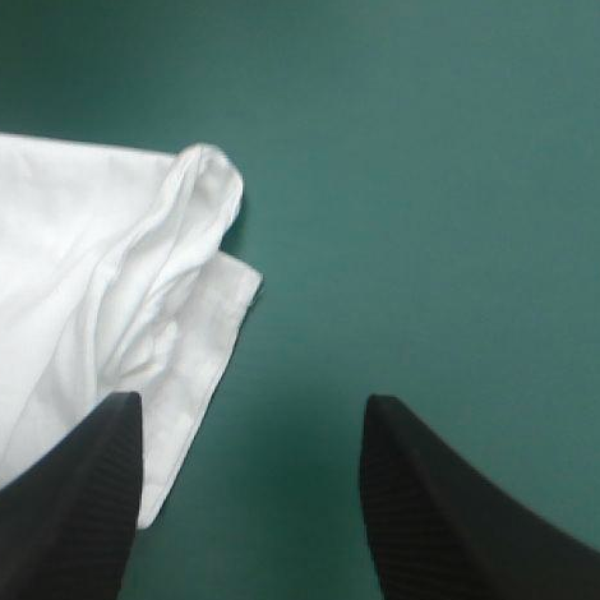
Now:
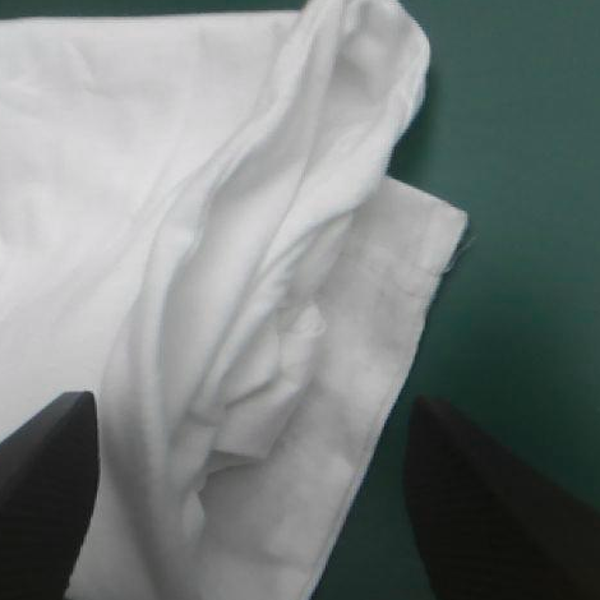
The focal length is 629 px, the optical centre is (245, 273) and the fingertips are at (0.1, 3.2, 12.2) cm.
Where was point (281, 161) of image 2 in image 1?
[163, 237]
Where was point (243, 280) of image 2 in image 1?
[137, 300]
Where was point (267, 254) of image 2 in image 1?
[152, 287]
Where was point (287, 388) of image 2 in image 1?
[157, 368]
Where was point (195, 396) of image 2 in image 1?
[105, 367]
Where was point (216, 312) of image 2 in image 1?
[122, 317]
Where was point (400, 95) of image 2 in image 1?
[226, 208]
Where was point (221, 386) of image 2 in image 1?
[119, 363]
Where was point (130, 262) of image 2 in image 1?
[64, 288]
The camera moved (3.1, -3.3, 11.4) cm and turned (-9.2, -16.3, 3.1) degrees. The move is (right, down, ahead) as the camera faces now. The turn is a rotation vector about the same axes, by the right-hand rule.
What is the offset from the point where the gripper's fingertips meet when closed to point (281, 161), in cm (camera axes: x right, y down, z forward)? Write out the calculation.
In image 1: (163, 237)
Lens distortion: small
Without the rotation = (163, 237) rotated by (9.2, 16.3, -3.1) degrees = (339, 133)
Disparity in x = 339 - 281 = 58 px
Pixels from centre = 339 - 245 = 94 px
Depth = (focal length * move right - pixels from centre * move ahead) / disparity = (629 * 3.1 - 94 * 11.4) / 58 = (1949.9 - 1071.6) / 58 = 878.3 / 58 = 15.1 cm
Right of the camera = (x - centre x) * depth / focal length = (281 - 245) * 15.1 / 629 = 0.9 cm
Down from the camera = (y - centre y) * depth / focal length = (161 - 273) * 15.1 / 629 = -2.7 cm
From the fingertips = (right, down, depth) - fingertips = (0.9, -2.7, 15.1) - (0.1, 3.2, 12.2) = (0.8, -5.9, 2.9) cm
Would the fingertips close on that exact spot? no
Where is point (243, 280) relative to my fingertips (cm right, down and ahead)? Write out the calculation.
In image 1: (137, 300)
Lens distortion: small
Without the rotation = (137, 300) rotated by (9.2, 16.3, -3.1) degrees = (316, 199)
Disparity in y = 199 - 280 = -81 px
Pixels from centre = 199 - 273 = -74 px
Depth = (focal length * move down - pixels from centre * move ahead) / disparity = (629 * (-3.3) - (-74) * 11.4) / (-81) = (-2075.7 - (-843.6)) / (-81) = -1232.1 / (-81) = 15.2 cm
Right of the camera = (x - centre x) * depth / focal length = (243 - 245) * 15.2 / 629 = 0.0 cm
Down from the camera = (y - centre y) * depth / focal length = (280 - 273) * 15.2 / 629 = 0.2 cm
From the fingertips = (right, down, depth) - fingertips = (0.0, 0.2, 15.2) - (0.1, 3.2, 12.2) = (-0.1, -3.0, 3.0) cm
Would the fingertips close on that exact spot? no
